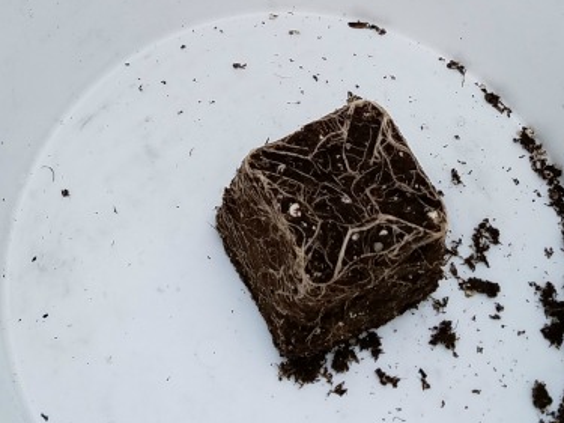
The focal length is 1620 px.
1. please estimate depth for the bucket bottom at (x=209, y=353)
67.4 cm
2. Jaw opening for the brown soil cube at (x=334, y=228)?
9.0 cm
